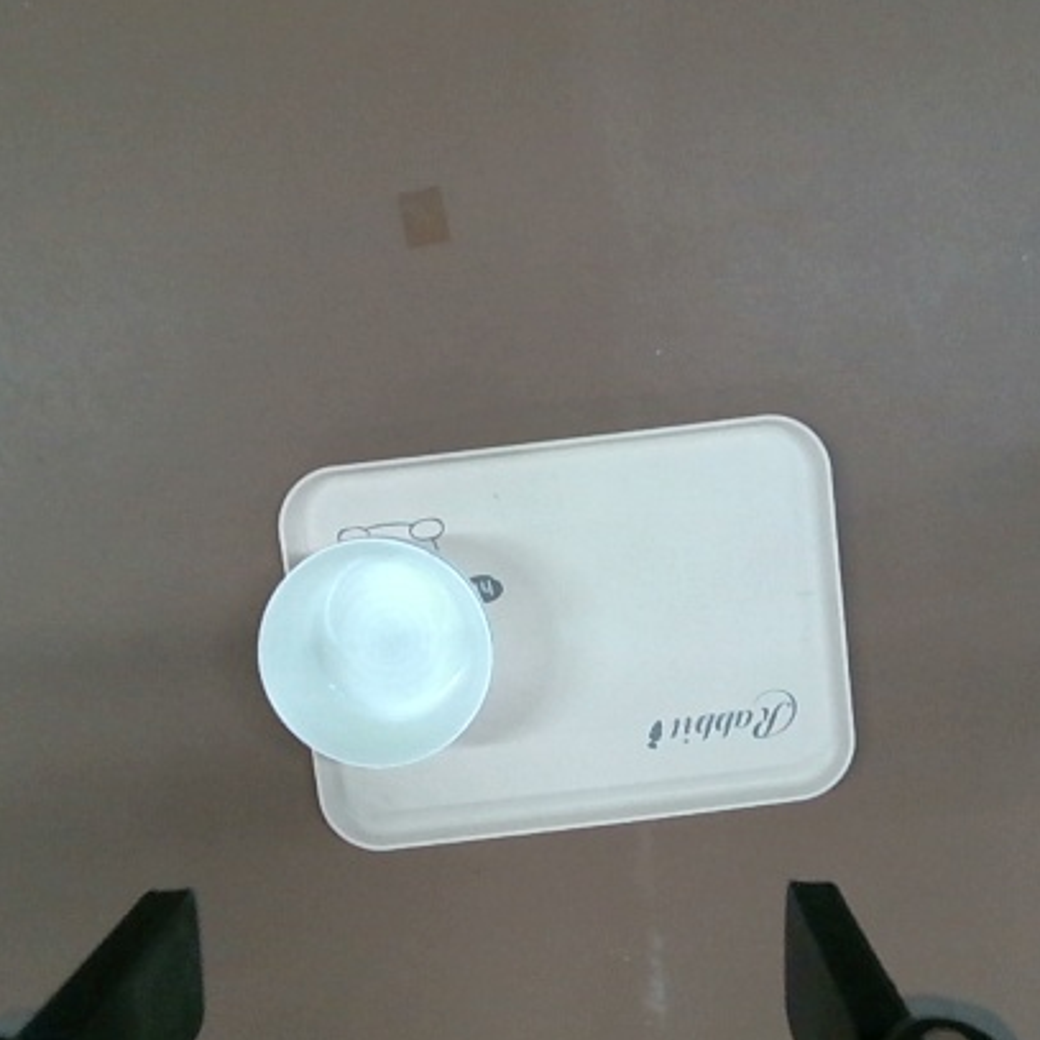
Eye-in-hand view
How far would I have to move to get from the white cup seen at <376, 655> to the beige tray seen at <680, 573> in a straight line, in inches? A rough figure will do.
7 in
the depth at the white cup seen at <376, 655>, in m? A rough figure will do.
0.54 m
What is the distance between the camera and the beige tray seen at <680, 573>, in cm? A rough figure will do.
55 cm
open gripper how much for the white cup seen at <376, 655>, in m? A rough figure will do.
0.12 m
